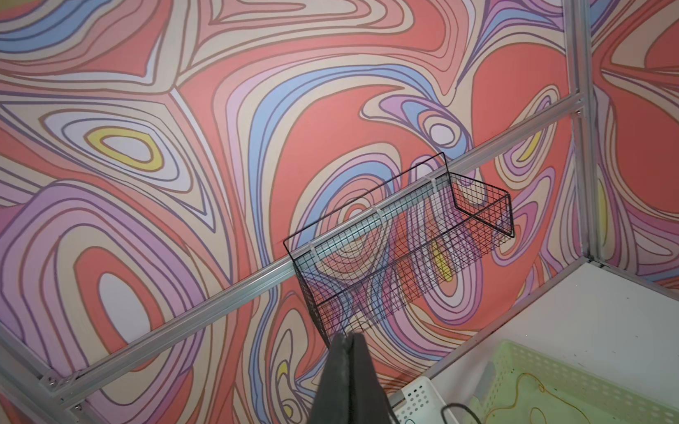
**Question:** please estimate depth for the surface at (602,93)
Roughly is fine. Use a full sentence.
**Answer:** The surface at (602,93) appears at a camera distance of 24 inches.

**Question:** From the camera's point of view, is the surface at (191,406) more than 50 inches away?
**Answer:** No

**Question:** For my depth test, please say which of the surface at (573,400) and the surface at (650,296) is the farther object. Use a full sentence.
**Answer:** From the camera's viewpoint, the farther of the surface at (573,400) and the surface at (650,296) is the surface at (650,296).

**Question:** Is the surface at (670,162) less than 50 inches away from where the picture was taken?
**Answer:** Yes

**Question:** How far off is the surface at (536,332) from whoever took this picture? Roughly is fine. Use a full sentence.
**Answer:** The camera is separated from the surface at (536,332) by 28 inches.

